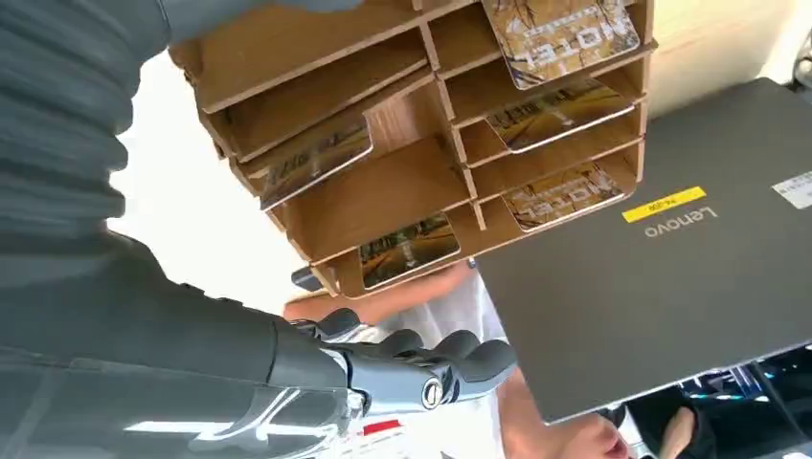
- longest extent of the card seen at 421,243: 0.052 m
